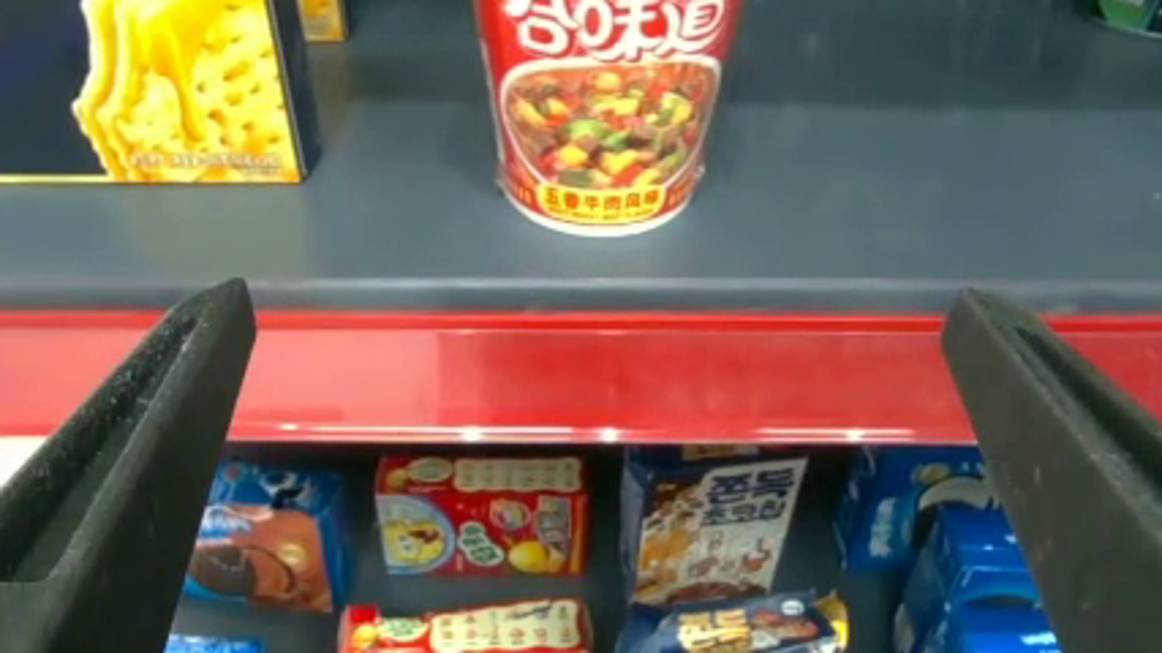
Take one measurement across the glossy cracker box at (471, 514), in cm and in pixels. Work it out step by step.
Physical size ≈ 14.7 cm
Edge pixels: (379, 514), (586, 514)
Size in pixels = 586 − 379 = 207 px
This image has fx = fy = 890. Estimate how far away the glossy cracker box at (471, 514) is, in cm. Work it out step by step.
Distance = focal length × physical size ÷ size in pixels = 890 × 14.7 ÷ 207 = 63.2 cm
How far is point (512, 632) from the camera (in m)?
0.538
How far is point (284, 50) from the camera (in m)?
0.285
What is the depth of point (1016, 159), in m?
0.334
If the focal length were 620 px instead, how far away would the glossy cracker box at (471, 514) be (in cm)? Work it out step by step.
Distance = focal length × physical size ÷ size in pixels = 620 × 14.7 ÷ 207 = 44.0 cm
